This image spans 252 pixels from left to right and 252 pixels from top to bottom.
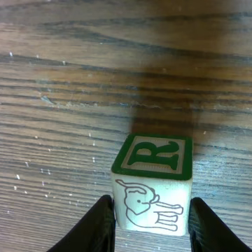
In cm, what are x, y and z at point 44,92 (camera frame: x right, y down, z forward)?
(-3.7, -1.5, 11.1)

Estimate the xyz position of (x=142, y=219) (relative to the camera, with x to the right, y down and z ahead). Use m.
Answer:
(0.007, 0.037, 0.090)

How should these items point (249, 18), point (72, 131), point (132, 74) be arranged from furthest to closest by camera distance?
point (72, 131), point (132, 74), point (249, 18)

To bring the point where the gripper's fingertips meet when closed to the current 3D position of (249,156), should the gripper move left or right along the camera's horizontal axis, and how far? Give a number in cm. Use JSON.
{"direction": "right", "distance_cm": 4.4}

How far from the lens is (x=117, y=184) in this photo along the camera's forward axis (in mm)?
85

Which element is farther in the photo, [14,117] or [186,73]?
[14,117]

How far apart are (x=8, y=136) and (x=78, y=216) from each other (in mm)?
64

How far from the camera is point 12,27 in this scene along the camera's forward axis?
100 mm

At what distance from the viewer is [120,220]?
0.093m

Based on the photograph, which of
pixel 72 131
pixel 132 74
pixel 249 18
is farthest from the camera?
pixel 72 131

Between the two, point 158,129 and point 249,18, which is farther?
point 158,129

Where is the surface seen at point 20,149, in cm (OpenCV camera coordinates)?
(-5.7, 1.3, 13.4)

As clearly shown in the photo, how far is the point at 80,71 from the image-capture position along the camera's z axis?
101 millimetres

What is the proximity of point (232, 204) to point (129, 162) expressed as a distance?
6.7 cm

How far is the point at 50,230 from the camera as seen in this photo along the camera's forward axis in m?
0.166

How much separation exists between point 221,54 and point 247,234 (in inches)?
4.12

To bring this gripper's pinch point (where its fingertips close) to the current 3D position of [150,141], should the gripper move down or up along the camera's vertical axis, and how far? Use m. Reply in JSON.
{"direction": "up", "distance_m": 0.028}

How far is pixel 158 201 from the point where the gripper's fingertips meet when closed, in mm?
12

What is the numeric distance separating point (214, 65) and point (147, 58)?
0.026 meters

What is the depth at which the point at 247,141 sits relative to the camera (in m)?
0.095

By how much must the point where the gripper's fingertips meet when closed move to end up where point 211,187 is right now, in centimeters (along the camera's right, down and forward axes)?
(3.1, -0.2, 1.9)

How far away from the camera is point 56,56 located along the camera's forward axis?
0.330 feet

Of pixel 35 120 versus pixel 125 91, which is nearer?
pixel 125 91

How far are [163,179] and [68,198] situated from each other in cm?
8.4

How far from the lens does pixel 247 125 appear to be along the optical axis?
3.60 inches

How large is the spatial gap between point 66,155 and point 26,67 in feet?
0.157

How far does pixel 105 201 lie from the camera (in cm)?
8.7
